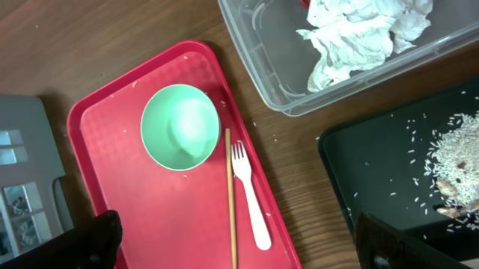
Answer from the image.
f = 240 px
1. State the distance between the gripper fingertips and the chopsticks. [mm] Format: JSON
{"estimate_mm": 275}
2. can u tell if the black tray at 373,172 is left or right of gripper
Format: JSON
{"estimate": "right"}
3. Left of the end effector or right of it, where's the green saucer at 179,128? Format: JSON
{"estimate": "left"}
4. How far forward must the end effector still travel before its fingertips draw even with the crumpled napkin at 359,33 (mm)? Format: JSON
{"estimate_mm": 251}
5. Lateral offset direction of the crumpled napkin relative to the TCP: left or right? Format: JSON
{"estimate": "right"}
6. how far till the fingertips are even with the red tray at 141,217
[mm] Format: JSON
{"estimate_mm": 239}
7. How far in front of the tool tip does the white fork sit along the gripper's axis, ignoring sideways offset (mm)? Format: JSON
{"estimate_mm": 208}
